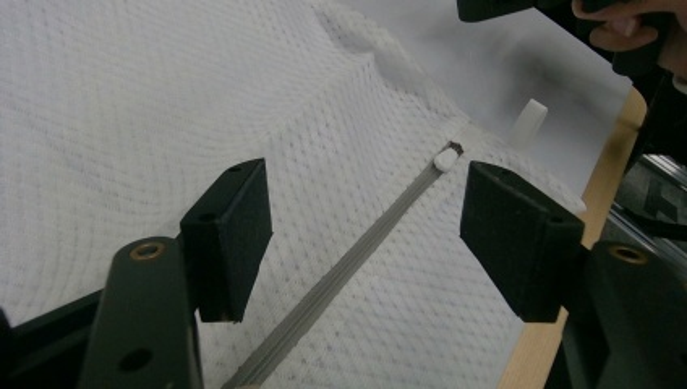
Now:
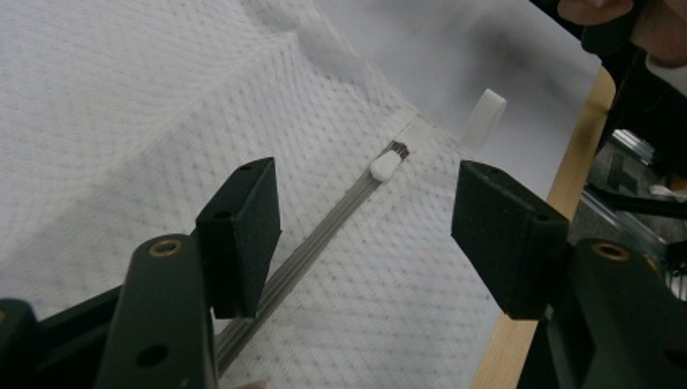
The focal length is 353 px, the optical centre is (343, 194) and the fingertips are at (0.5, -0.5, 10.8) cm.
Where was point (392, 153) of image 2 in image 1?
[451, 150]
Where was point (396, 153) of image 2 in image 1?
[453, 150]
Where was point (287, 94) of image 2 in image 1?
[367, 102]
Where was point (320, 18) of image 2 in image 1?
[393, 42]
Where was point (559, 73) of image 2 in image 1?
[591, 92]
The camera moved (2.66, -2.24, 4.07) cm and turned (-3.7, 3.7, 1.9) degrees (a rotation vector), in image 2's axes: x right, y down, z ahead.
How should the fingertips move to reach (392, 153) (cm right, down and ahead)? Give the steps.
Same point in image 1: (451, 150)
Lens distortion: small
Corrected for the turn = (451, 150) rotated by (3.7, -3.7, -1.9) degrees = (426, 124)
Shift in x = 426 - 392 = 34 px
Pixels from centre = 426 - 343 = 83 px
Depth = (focal length × move right - pixels from centre × move ahead) / shift = (353 × 2.66 - 83 × 4.07) / 34 = (938.98 - 337.81) / 34 = 601.17 / 34 = 17.7 cm
Right of the camera = (x - centre x) × depth / focal length = (392 - 343) × 17.7 / 353 = 2.5 cm
Down from the camera = (y - centre y) × depth / focal length = (153 - 194) × 17.7 / 353 = -2.1 cm
From the fingertips = (right, down, depth) - fingertips = (2.5, -2.1, 17.7) - (0.5, -0.5, 10.8) = (2.0, -1.6, 6.9) cm
Is that point where the fingertips would close? no
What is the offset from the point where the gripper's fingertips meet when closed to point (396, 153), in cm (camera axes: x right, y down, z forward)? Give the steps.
Same point in image 1: (453, 150)
Lens distortion: small
Corrected for the turn = (453, 150) rotated by (3.7, -3.7, -1.9) degrees = (428, 124)
Shift in x = 428 - 396 = 32 px
Pixels from centre = 428 - 343 = 85 px
Depth = (focal length × move right - pixels from centre × move ahead) / shift = (353 × 2.66 - 85 × 4.07) / 32 = (938.98 - 345.95) / 32 = 593.03 / 32 = 18.5 cm
Right of the camera = (x - centre x) × depth / focal length = (396 - 343) × 18.5 / 353 = 2.8 cm
Down from the camera = (y - centre y) × depth / focal length = (153 - 194) × 18.5 / 353 = -2.1 cm
From the fingertips = (right, down, depth) - fingertips = (2.8, -2.1, 18.5) - (0.5, -0.5, 10.8) = (2.3, -1.6, 7.7) cm
Is that point where the fingertips would close? no
